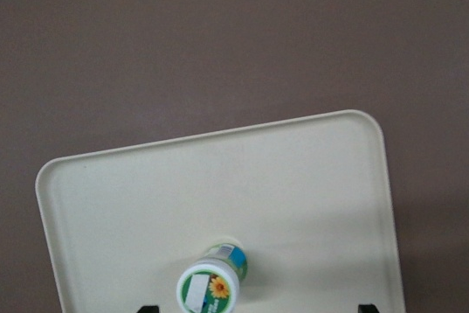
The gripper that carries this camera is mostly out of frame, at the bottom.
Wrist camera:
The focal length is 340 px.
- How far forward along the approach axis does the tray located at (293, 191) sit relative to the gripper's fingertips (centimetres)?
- about 21.6 cm
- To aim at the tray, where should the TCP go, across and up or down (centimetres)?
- right by 2.2 cm and up by 2.6 cm
